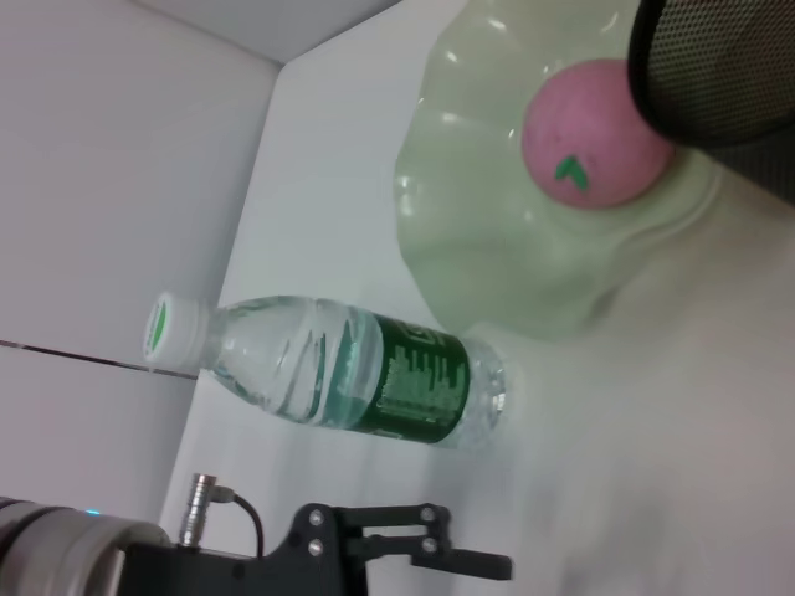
the bottle end-to-end length: 178 millimetres.
the bottle width (real): 57 millimetres.
the bottle depth (from camera): 341 millimetres.
